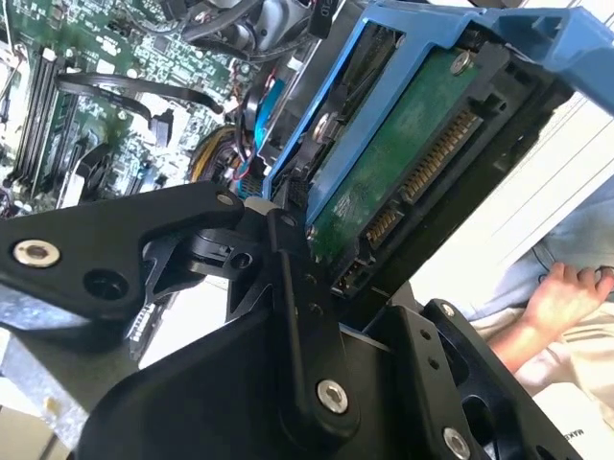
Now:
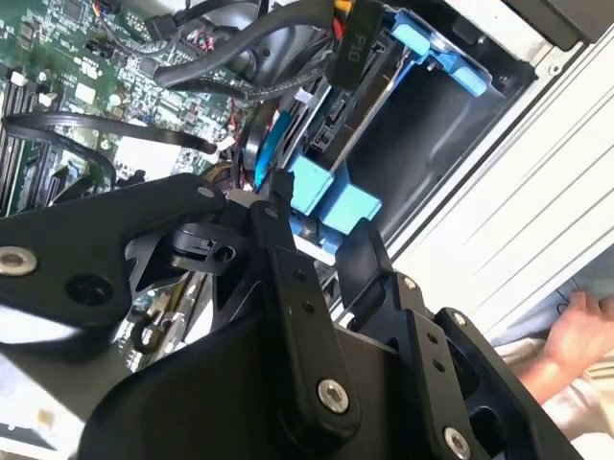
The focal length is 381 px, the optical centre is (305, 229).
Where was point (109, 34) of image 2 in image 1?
[128, 15]
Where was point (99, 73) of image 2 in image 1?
[118, 50]
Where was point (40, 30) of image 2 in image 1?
[68, 12]
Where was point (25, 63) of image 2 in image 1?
[53, 41]
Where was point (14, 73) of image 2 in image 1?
[46, 49]
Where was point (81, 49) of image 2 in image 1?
[102, 29]
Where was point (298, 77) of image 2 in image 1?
[289, 43]
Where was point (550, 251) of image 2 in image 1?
[520, 215]
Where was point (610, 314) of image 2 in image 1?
[586, 283]
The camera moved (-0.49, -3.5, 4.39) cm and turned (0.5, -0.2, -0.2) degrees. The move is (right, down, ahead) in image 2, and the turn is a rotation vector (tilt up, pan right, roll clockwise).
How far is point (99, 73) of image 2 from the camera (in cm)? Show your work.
In image 1: (118, 50)
Lens distortion: small
Without the rotation = (118, 50) rotated by (-0.5, 0.2, 0.2) degrees = (121, 54)
Parallax in x = 121 - 99 = 22 px
Pixels from centre = 121 - 305 = -184 px
Depth = (focal length · move right - pixels from centre · move ahead) / parallax = (381 · (-0.49) - (-184) · 4.39) / 22 = (-186.69 - (-807.76)) / 22 = 621.07 / 22 = 28.2 cm
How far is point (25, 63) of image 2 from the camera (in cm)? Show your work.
In image 1: (53, 41)
Lens distortion: small
Without the rotation = (53, 41) rotated by (-0.5, 0.2, 0.2) degrees = (57, 45)
Parallax in x = 57 - 25 = 32 px
Pixels from centre = 57 - 305 = -248 px
Depth = (focal length · move right - pixels from centre · move ahead) / parallax = (381 · (-0.49) - (-248) · 4.39) / 32 = (-186.69 - (-1088.72)) / 32 = 902.03 / 32 = 28.2 cm
